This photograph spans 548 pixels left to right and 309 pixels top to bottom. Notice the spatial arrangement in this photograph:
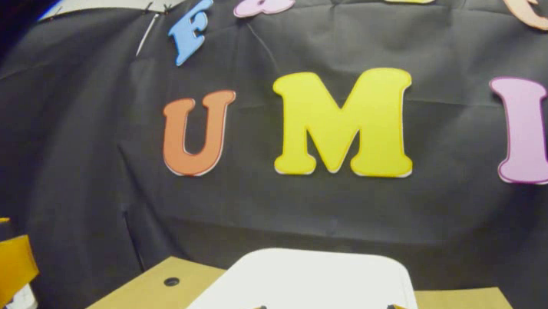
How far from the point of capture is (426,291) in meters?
0.456

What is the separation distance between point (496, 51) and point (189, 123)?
95.0 cm

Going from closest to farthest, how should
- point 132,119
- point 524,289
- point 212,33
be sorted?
point 524,289, point 212,33, point 132,119

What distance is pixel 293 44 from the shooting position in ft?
2.157

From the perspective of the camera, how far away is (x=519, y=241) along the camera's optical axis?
1.093 ft

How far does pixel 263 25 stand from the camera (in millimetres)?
712

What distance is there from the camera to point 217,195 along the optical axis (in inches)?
28.62

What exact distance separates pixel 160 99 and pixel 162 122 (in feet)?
0.374

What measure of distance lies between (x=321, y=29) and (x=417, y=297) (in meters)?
0.887

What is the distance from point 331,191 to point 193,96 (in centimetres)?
58.6

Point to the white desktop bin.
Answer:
[310,297]

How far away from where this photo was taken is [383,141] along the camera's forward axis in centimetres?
53.0

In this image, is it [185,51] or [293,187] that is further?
[185,51]

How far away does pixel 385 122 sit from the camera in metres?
0.530

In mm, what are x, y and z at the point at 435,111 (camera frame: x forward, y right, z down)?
(474, 362, -137)

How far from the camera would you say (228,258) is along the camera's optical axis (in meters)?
0.714

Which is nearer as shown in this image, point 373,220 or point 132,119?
point 373,220

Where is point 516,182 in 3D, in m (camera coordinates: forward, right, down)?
(0.347, 0.540, 0.033)
